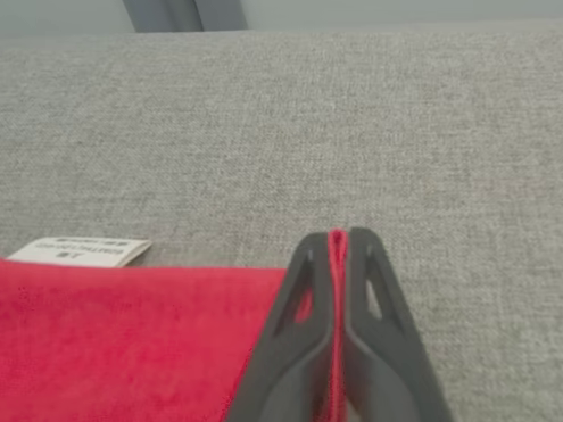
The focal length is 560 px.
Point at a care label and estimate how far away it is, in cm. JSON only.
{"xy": [80, 253], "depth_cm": 13.0}
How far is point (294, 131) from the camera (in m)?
0.16
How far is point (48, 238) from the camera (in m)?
0.14
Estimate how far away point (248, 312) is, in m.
0.11
